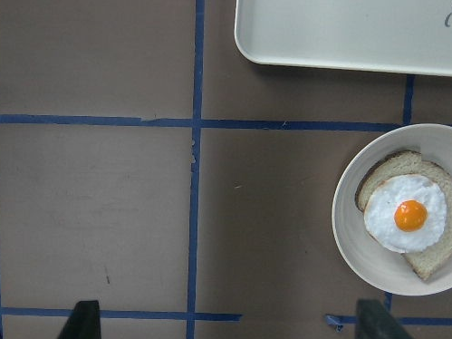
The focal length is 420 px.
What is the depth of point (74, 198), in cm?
49.8
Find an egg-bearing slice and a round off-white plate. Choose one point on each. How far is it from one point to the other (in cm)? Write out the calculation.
Egg-bearing slice: pixel (405, 212), depth ≈ 46.4 cm
Round off-white plate: pixel (446, 145), depth ≈ 47.2 cm
Offset in the image plane ≈ 9.0 cm
Depth offset = 47.2 - 46.4 = 0.8 cm
Straight-line distance = √(offset in the image plane² + depth offset²) = √(9.0² + 0.8²) = 9.0 cm
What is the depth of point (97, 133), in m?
0.486
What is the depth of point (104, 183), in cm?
49.5
